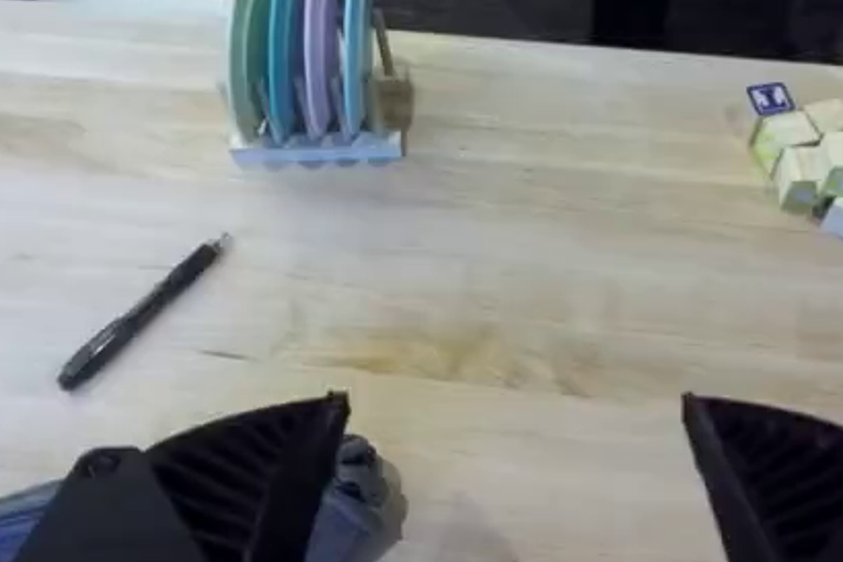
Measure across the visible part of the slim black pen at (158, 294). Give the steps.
Real size ≈ 13.9 cm
Endpoints: (61, 386), (220, 237)
Apparent size = √((220 - 61)² + (386 - 237)²) = 218 px
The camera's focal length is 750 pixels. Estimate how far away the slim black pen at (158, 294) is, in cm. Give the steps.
Depth = focal length · real size / apparent size = 750 · 13.9 / 218 = 47.8 cm
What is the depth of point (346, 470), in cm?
40.0
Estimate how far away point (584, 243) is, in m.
0.52
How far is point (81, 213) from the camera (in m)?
0.55
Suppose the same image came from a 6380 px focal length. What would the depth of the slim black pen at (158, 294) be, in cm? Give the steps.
Depth = focal length · real size / apparent size = 6380 · 13.9 / 218 = 406.8 cm
